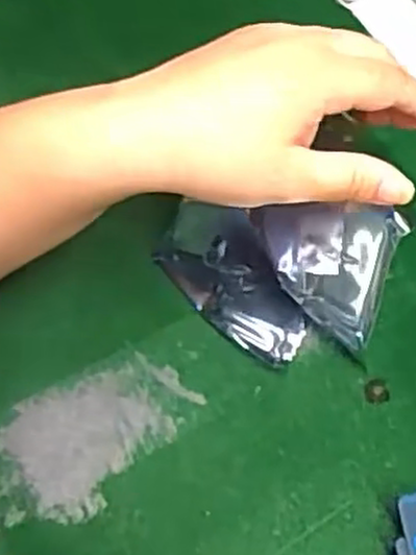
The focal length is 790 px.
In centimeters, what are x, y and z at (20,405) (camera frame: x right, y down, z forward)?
(-8.2, 5.5, 36.2)

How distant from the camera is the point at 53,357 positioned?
1.223 ft

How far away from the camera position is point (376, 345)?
362 mm

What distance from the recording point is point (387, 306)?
0.371 m

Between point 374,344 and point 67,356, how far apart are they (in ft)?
0.464

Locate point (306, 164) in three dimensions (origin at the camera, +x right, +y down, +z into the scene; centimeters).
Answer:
(3.8, -4.4, 29.8)

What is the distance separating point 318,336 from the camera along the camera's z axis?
14.45 inches

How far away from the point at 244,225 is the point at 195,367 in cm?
7.2

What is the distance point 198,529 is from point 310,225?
131 millimetres

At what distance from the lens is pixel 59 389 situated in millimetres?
365

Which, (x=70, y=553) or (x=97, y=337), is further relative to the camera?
(x=97, y=337)

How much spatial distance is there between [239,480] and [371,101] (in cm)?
16.6

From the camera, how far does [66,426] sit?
0.356m

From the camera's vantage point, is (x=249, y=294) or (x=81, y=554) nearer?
(x=81, y=554)

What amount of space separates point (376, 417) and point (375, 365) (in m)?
0.024

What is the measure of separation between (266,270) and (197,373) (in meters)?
0.058

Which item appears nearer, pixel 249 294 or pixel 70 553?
pixel 70 553

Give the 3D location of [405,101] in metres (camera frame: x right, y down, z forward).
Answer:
(0.080, -0.071, 0.308)

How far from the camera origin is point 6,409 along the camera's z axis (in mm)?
362

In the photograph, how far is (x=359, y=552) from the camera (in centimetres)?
32.3

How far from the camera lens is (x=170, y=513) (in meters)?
0.335
